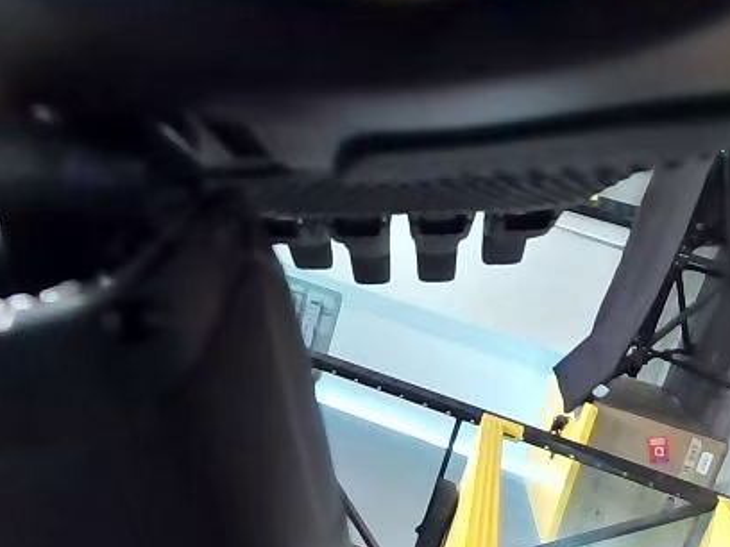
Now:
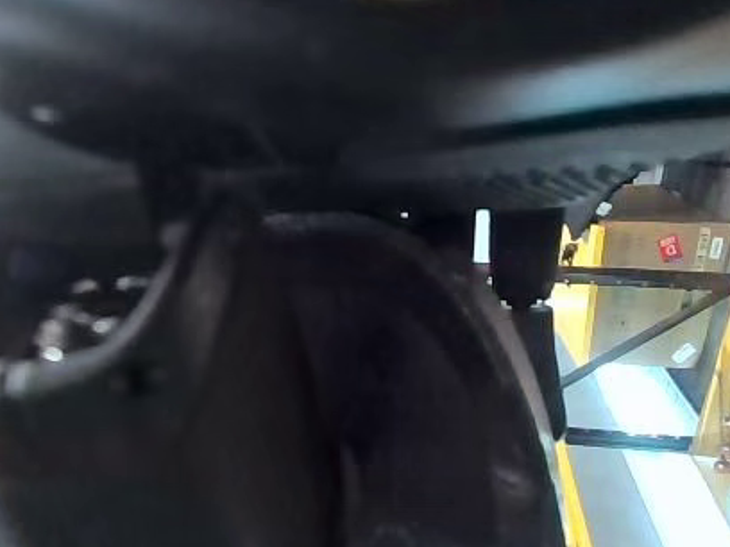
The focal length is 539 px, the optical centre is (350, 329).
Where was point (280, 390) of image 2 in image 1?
moved
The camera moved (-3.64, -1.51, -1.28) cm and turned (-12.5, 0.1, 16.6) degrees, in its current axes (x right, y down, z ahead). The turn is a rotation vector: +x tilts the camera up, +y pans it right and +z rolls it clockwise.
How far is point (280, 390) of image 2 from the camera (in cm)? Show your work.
In image 1: it moved, so can't triangulate
Depth ≈ 6.9 cm
